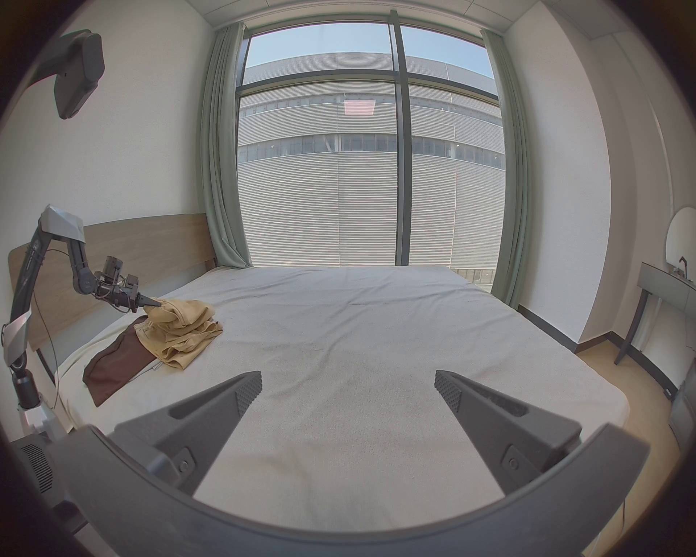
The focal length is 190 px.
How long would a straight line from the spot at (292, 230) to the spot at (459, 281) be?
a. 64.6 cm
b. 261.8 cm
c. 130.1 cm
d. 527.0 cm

c.

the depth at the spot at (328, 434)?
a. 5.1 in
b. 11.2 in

b.

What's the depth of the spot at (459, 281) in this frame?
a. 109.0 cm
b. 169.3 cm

a.

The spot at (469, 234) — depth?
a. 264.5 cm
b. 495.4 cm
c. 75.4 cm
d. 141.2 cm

d.

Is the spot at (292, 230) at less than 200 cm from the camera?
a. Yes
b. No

a.

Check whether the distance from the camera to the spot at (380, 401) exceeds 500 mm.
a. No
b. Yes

a.

